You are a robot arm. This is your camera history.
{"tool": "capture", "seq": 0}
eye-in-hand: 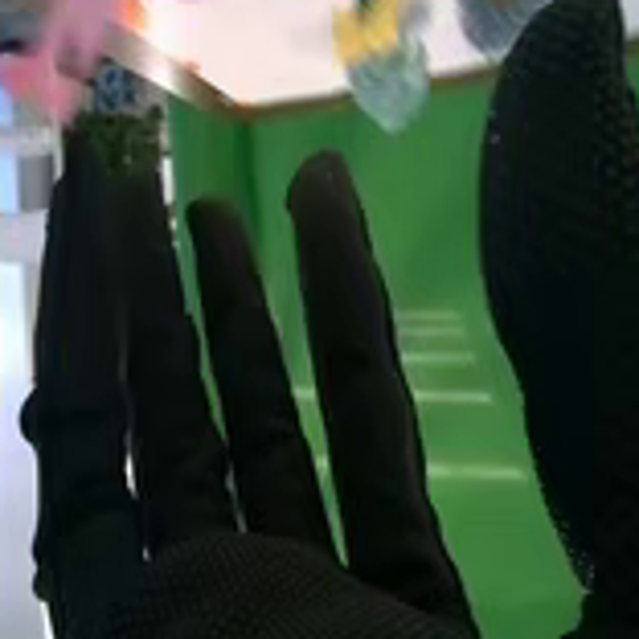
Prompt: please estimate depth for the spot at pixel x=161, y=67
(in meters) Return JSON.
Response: {"result_m": 0.283}

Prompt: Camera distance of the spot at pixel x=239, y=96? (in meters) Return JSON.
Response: {"result_m": 0.372}

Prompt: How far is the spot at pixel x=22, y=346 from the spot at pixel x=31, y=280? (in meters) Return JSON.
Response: {"result_m": 0.226}

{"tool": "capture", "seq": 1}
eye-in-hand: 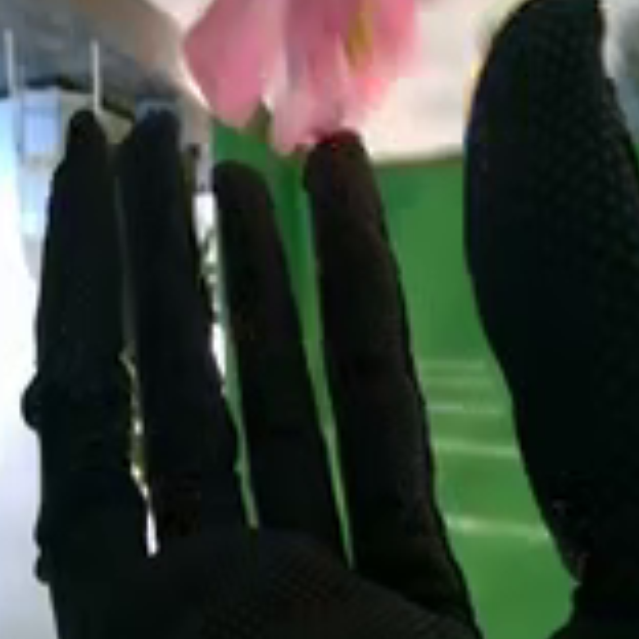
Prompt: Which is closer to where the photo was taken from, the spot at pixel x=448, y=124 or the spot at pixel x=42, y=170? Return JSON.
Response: {"result": "spot at pixel x=448, y=124"}

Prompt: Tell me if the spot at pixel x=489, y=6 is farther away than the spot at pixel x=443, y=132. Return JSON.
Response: {"result": false}

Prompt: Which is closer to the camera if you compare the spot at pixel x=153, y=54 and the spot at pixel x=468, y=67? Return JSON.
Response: {"result": "spot at pixel x=153, y=54"}

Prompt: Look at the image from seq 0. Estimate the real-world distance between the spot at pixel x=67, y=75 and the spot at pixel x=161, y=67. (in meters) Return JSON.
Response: {"result_m": 0.148}

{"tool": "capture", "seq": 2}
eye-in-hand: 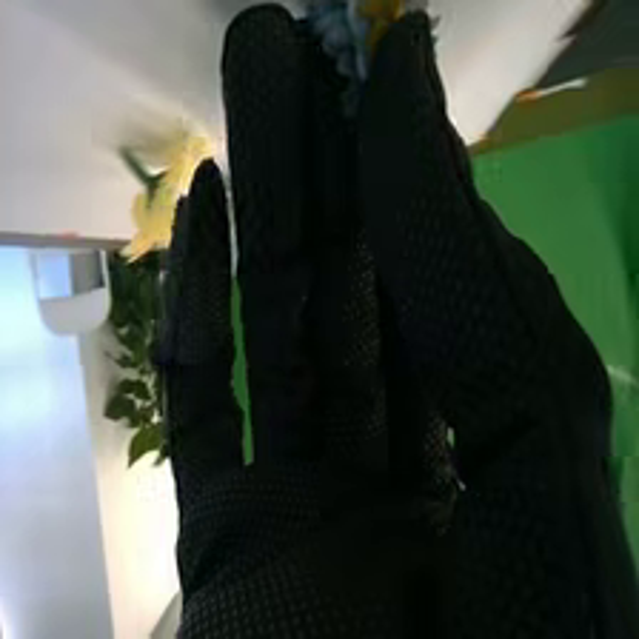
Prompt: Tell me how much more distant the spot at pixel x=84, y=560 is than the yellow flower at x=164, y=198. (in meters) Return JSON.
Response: {"result_m": 2.339}

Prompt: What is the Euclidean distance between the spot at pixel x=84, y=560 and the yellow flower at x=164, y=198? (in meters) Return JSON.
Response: {"result_m": 3.136}

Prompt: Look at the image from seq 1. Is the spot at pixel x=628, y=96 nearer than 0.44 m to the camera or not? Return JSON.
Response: {"result": true}

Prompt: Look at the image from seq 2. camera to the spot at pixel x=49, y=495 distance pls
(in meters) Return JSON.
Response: {"result_m": 2.452}

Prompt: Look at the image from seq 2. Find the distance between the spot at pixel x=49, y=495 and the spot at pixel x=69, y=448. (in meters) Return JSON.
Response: {"result_m": 0.256}

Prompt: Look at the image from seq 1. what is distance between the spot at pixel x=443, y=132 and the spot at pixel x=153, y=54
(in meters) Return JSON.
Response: {"result_m": 0.211}

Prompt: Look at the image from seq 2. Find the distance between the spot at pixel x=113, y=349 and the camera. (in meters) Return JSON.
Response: {"result_m": 2.595}

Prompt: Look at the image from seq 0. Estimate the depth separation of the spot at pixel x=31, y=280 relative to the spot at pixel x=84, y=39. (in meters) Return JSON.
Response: {"result_m": 2.349}

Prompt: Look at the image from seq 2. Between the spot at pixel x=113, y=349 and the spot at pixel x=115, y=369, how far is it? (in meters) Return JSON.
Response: {"result_m": 0.137}

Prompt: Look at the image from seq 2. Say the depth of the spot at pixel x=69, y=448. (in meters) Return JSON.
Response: {"result_m": 2.442}

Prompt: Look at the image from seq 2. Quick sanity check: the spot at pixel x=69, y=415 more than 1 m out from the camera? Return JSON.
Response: {"result": true}

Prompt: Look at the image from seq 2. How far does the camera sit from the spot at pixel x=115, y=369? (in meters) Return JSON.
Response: {"result_m": 2.684}

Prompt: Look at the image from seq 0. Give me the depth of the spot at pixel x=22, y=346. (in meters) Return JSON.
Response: {"result_m": 2.514}

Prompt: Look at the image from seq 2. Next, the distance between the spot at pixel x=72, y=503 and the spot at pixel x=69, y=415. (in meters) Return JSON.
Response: {"result_m": 0.388}

